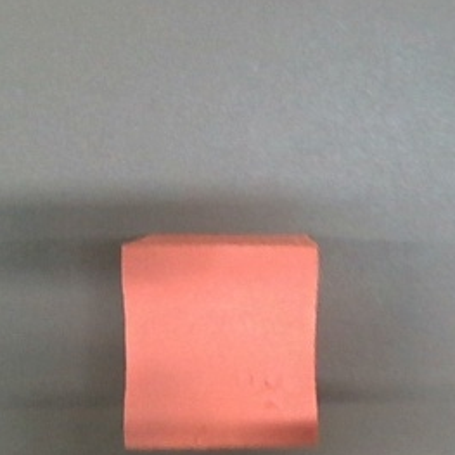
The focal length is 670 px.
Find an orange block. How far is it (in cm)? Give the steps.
Pixel: (220, 305)
Opposite edges: (127, 342), (314, 342)
Apparent size = 314 - 127 = 187 px
Real size ≈ 6.0 cm
Distance = focal length × real size / apparent size = 670 × 6.0 / 187 = 21.5 cm
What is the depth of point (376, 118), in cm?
25.2
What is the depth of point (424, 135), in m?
0.254
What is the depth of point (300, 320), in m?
0.216
